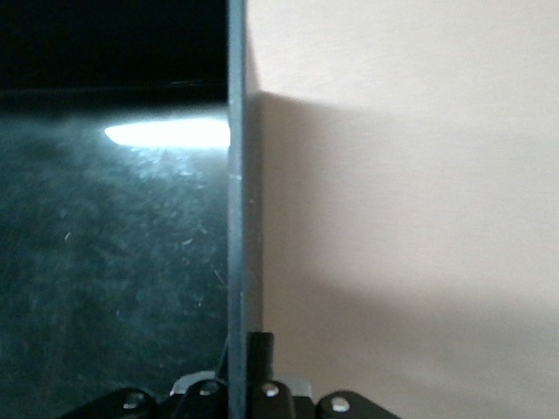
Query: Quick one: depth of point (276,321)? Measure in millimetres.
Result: Approximately 212 mm.
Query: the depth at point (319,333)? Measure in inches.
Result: Approximately 8.2 in.
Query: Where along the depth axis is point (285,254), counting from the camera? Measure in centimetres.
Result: Approximately 21.1 cm.
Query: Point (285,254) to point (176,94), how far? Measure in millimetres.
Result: Approximately 97 mm.
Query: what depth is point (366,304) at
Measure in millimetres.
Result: Approximately 204 mm.
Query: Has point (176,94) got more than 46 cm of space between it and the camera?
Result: No.
